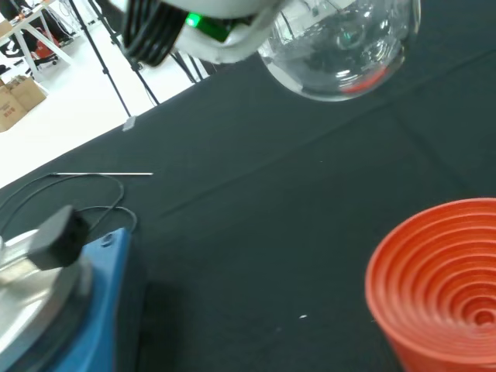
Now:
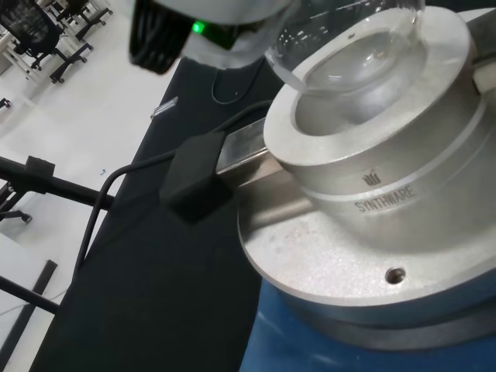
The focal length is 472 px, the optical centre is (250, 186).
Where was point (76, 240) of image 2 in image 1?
out of view
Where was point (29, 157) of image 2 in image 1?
out of view
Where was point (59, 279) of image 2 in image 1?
out of view
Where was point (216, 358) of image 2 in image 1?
out of view
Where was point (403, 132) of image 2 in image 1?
out of view
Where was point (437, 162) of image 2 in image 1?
out of view
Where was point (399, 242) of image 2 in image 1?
out of view
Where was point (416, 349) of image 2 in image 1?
out of view
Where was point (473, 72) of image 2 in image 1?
out of view
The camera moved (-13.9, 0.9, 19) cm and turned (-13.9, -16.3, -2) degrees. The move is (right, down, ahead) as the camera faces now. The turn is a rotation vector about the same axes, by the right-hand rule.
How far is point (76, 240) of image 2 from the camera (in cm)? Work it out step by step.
Same point in image 1: out of view, so can't triangulate
Depth by eye ≈ 244.8 cm
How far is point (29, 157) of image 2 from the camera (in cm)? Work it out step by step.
Same point in image 1: out of view, so can't triangulate
Depth by eye ≈ 53.9 cm
